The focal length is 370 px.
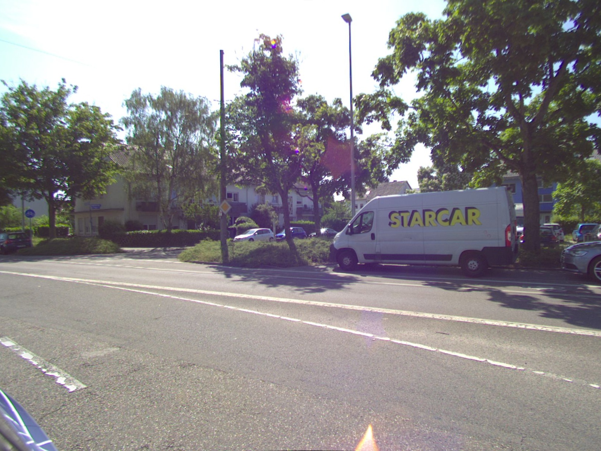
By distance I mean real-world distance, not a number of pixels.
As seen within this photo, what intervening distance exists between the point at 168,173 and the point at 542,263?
26897 mm

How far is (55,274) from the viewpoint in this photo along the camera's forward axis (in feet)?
44.6

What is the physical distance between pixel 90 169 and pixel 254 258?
1779 cm

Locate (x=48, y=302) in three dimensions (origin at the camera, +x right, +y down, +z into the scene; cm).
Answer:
(-540, 160, 819)

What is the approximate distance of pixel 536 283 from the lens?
937 cm

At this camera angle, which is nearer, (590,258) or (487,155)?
(590,258)

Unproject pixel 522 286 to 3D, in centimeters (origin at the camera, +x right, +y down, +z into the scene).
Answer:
(529, 142, 880)

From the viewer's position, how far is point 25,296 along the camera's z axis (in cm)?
895

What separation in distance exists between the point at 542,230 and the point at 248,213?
37499mm

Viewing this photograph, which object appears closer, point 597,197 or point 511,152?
point 511,152

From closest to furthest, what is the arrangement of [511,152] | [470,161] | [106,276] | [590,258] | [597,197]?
1. [590,258]
2. [106,276]
3. [511,152]
4. [470,161]
5. [597,197]

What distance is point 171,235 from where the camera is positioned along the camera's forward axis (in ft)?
103

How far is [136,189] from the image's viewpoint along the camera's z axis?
98.8 feet

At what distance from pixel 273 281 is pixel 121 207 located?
1170 inches

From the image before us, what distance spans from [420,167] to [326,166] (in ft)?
48.5

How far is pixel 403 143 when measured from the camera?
584 inches

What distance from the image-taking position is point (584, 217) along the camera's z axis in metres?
31.5

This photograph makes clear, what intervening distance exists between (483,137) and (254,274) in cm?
909

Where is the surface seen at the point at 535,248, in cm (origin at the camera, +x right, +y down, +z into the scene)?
(781, 73, 1223)

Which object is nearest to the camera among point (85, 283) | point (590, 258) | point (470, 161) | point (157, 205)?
point (590, 258)

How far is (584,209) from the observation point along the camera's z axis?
1240 inches

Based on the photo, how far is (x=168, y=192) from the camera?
105 ft

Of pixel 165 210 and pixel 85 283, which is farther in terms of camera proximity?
pixel 165 210
